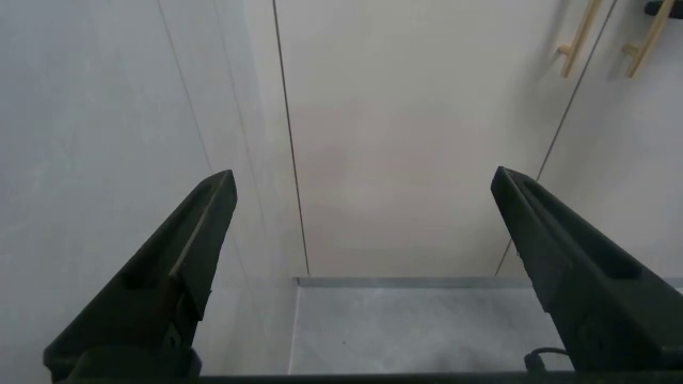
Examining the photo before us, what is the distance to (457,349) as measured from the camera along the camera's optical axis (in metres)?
0.720

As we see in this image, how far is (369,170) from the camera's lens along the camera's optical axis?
55.8 centimetres

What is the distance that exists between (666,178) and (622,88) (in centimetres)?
21.4

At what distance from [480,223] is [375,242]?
19.8 centimetres

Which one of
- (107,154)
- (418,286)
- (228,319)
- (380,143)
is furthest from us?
(418,286)

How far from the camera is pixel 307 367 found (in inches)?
27.09

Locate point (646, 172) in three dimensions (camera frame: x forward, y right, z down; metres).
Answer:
(0.558, 0.493, -0.040)

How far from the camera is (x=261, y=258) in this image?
49.7cm

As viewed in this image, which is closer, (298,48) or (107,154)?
(107,154)

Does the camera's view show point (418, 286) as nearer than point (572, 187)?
No

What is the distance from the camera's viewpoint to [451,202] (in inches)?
23.66

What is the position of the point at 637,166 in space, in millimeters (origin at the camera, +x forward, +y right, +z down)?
(552, 474, -48)

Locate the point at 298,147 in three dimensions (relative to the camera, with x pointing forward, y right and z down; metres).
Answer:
(0.539, -0.067, -0.076)

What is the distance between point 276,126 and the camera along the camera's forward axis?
1.694 ft

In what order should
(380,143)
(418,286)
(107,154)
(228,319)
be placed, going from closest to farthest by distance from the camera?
(107,154) < (228,319) < (380,143) < (418,286)

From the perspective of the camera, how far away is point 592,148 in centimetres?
53.4

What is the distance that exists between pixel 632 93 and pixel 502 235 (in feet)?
0.988

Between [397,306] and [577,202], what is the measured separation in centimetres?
41.4

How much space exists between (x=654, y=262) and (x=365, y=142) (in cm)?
68.8

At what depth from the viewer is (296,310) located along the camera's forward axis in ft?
2.500

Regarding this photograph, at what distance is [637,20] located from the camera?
41.1 centimetres

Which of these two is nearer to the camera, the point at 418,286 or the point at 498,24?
the point at 498,24

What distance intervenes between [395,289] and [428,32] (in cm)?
56.7
